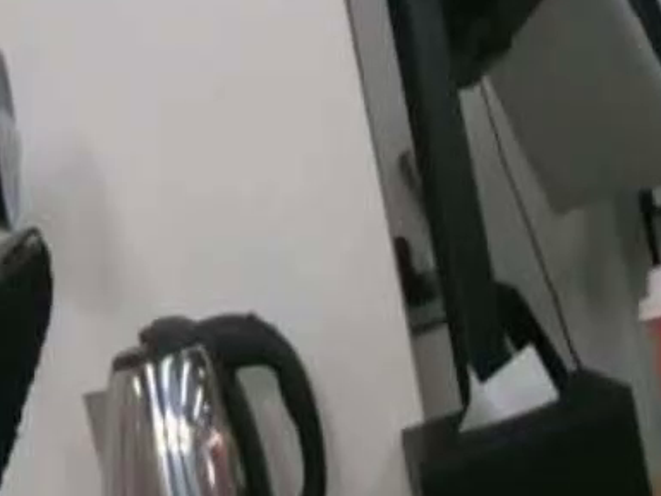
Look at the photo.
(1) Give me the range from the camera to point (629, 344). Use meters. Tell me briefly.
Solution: Depth: 3.019 metres.
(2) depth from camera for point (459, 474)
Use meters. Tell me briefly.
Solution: It's 0.749 metres away.
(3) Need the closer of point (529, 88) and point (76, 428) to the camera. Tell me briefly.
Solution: That would be point (76, 428).
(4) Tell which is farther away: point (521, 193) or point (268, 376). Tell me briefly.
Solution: That's point (521, 193).
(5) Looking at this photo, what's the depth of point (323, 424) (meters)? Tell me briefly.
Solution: Around 0.874 metres.
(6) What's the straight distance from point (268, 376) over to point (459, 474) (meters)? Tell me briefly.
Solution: Around 0.213 metres.
